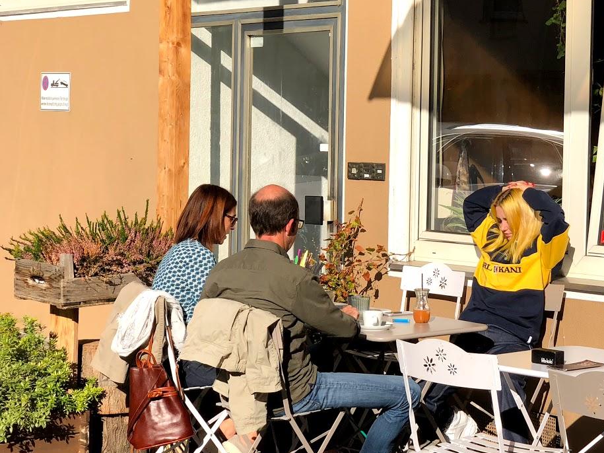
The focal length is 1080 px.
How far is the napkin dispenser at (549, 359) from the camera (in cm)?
446.9
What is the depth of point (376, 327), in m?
5.301
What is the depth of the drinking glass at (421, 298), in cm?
557.8
